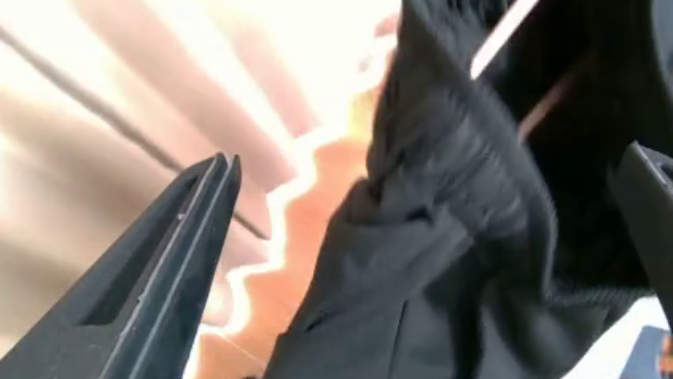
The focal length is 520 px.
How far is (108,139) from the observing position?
90.8cm

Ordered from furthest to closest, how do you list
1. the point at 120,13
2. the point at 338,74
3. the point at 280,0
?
the point at 338,74, the point at 280,0, the point at 120,13

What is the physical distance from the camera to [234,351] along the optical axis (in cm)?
135.0

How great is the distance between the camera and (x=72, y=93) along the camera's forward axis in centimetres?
82.1

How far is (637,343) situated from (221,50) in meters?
0.948

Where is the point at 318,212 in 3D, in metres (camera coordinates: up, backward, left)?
(-0.063, -1.422, 0.044)

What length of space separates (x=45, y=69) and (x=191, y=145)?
1.049 ft

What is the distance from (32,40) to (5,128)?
0.129 meters

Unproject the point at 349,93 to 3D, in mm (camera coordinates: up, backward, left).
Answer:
(263, -1420, -38)

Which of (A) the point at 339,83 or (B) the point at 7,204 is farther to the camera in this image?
(A) the point at 339,83

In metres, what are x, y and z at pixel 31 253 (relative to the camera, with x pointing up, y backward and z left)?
(-0.103, -0.871, 0.483)

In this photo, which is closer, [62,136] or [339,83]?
[62,136]

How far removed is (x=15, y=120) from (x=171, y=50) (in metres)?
0.261

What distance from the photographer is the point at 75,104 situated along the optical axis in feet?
2.736

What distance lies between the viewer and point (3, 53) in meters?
0.723

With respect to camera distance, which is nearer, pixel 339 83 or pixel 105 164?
pixel 105 164

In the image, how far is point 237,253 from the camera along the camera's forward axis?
134.2cm

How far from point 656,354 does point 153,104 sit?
1012 mm

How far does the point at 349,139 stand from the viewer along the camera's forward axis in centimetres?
148.5

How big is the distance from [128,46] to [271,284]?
73.7cm

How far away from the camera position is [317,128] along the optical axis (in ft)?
4.539

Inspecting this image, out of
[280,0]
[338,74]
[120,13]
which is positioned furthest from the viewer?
[338,74]

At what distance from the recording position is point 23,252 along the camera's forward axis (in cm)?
86.0
